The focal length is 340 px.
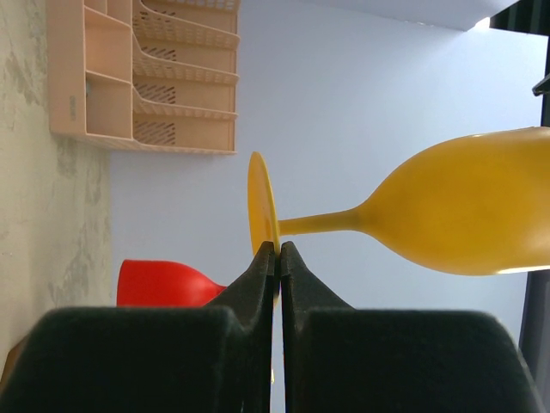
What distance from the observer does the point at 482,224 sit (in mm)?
159

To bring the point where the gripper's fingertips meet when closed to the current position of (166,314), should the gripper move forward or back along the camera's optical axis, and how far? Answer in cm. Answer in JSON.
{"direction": "back", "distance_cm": 11.5}

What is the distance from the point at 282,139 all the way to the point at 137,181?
1.166ft

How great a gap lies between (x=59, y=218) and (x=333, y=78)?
26.84 inches

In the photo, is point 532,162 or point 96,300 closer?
point 532,162

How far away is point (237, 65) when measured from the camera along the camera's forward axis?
2.590ft

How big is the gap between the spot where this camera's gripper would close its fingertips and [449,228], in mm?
83

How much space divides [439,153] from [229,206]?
26.85 inches

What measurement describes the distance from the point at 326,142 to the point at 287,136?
10.4cm

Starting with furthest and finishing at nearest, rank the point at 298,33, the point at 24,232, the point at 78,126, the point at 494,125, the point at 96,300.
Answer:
the point at 494,125 > the point at 298,33 > the point at 96,300 > the point at 78,126 > the point at 24,232

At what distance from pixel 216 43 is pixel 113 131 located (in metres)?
0.356

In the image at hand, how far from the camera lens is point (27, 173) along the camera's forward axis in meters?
0.372

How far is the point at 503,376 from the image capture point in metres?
0.030

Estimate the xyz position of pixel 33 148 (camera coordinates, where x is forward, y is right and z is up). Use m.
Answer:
(0.386, -0.286, 0.072)

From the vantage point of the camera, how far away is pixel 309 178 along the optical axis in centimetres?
86.9

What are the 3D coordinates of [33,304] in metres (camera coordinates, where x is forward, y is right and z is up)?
(0.386, -0.287, -0.108)

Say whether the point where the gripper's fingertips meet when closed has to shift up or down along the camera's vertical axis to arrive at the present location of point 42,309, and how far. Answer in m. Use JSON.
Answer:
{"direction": "down", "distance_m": 0.106}

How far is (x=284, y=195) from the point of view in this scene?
33.75 inches

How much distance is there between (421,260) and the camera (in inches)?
6.87

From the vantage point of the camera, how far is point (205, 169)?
0.798m

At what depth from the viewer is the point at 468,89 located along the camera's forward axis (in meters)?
0.947

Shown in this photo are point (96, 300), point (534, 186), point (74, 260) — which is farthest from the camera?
point (96, 300)

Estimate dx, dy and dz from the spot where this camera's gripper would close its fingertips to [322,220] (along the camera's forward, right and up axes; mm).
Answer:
(20, 22, 11)

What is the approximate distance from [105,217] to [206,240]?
22.9cm

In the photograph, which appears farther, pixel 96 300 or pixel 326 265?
pixel 326 265

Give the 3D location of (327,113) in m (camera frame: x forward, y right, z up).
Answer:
(0.859, 0.120, 0.249)

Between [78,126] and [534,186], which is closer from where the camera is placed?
[534,186]
